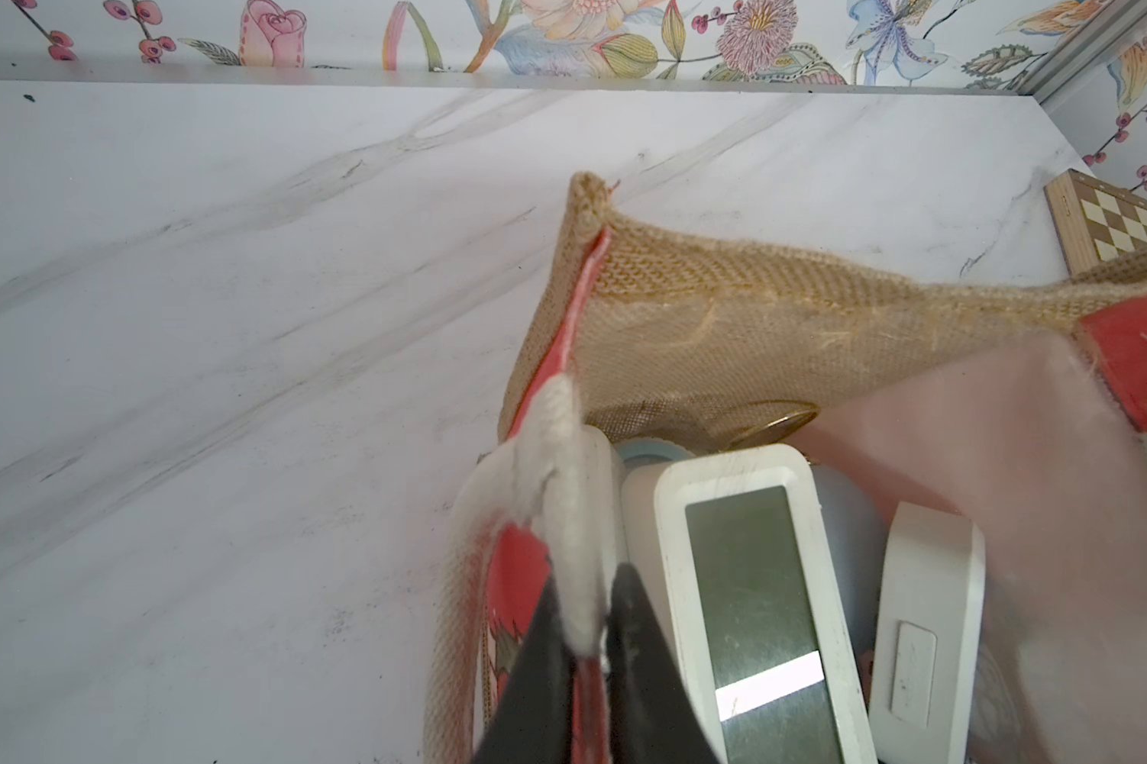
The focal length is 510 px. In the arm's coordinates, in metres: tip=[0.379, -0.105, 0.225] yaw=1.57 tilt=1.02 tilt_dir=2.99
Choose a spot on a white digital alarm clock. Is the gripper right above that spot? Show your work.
White digital alarm clock: at (721, 519)
Going straight down, the gripper lands at: (500, 618)
Gap right in the image ≈ 0.067 m
Gap up in the image ≈ 0.028 m
Image right, in the arm's axes = (cos(yaw), sin(yaw)) = (cos(1.57), sin(1.57)) = (0.001, 1.000)
Image up, in the arm's axes = (-sin(yaw), cos(yaw)) = (-1.000, 0.001)
Move = gap right * image right + gap up * image up = 0.067 * (0.001, 1.000) + 0.028 * (-1.000, 0.001) = (-0.028, 0.067) m
Target = tip + move = (0.379, -0.105) + (-0.028, 0.067) = (0.351, -0.038) m
Distance to move = sqrt((-0.028)^2 + 0.067^2) = 0.073 m
Lined up (within 0.02 m)? 0.073 >= 0.02, so no
